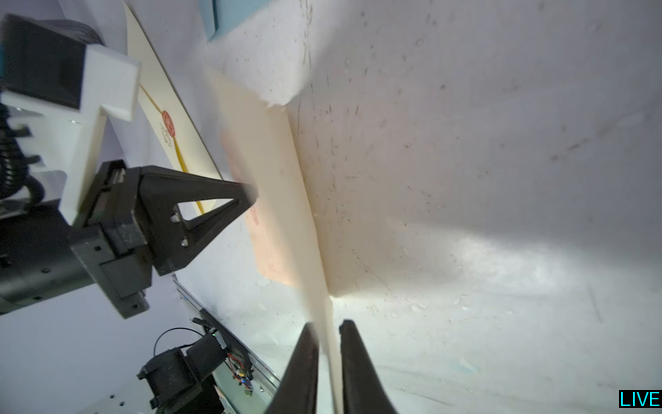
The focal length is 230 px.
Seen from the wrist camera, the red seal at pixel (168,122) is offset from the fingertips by 7.8 inches to the left.
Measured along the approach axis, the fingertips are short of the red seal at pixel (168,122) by 9.2 inches.
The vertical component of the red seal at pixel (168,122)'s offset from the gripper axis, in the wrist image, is 1.7 inches up.
